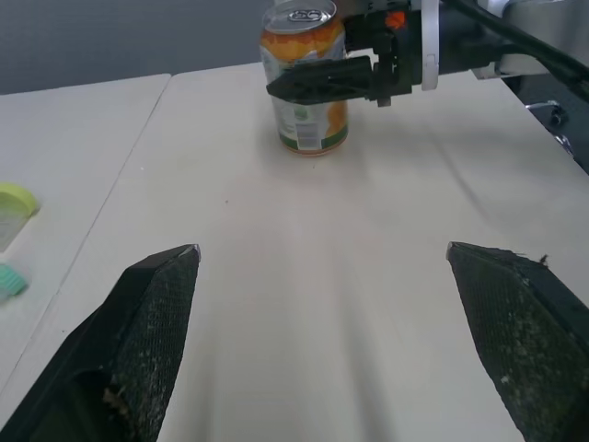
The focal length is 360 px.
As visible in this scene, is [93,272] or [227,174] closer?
[93,272]

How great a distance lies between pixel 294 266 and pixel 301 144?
0.127 meters

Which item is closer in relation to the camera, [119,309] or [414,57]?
[119,309]

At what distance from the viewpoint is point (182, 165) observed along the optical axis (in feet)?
1.181

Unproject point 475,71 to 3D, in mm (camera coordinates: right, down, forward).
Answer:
(130, -109, 259)

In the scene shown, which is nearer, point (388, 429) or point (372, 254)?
point (388, 429)

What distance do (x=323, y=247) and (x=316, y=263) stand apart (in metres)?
0.015

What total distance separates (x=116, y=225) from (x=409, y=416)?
0.868 feet

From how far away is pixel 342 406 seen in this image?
18.6 centimetres

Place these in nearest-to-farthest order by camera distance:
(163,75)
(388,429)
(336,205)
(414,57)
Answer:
(388,429), (414,57), (336,205), (163,75)

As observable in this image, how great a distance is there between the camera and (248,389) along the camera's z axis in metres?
0.199

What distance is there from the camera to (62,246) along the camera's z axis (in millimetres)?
299

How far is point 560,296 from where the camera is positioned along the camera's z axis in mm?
66

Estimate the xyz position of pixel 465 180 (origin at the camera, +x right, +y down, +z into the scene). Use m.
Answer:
(0.138, -0.034, 0.293)

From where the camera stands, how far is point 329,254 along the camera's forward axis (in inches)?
10.09

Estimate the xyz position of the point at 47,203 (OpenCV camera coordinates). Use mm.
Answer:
(-236, -18, 343)

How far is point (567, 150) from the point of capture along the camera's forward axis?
30.9 cm

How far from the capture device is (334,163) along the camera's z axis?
329 mm

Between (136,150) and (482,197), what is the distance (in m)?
0.341

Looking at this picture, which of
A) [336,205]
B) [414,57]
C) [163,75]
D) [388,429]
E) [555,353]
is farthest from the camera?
[163,75]

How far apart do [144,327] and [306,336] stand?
0.527 ft

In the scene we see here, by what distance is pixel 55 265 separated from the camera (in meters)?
0.284
